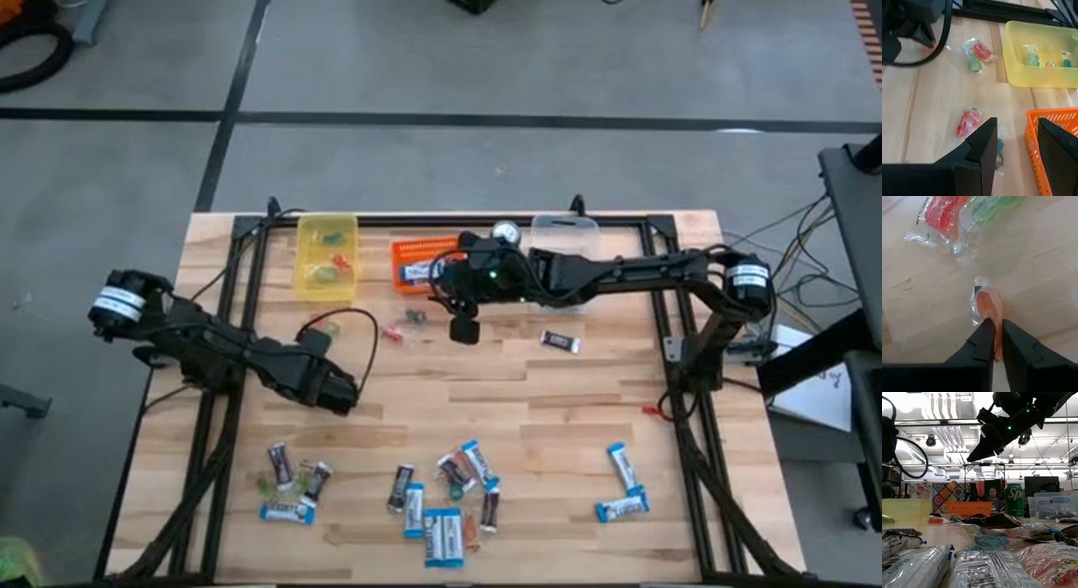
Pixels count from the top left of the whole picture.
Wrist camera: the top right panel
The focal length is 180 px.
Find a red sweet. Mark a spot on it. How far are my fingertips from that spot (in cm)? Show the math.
Where the fingertips would meet: pixel (1022, 128), depth ≈ 10.9 cm
Red sweet: pixel (967, 121), depth ≈ 27.7 cm
Ahead = object depth - fingertip depth = 27.7 - 10.9 = 16.8 cm
Right of the fingertips ≈ -6.8 cm
Down from the fingertips ≈ 1.8 cm
Total distance = sqrt(ahead^2 + right^2 + down^2) = sqrt(16.8^2 + (-6.8)^2 + 1.8^2) = 18.2 cm
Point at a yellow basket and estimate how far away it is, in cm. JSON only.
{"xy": [1050, 55], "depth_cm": 43.6}
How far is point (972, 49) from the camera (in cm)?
37.5
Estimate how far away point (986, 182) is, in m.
0.073
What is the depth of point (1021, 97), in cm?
34.2
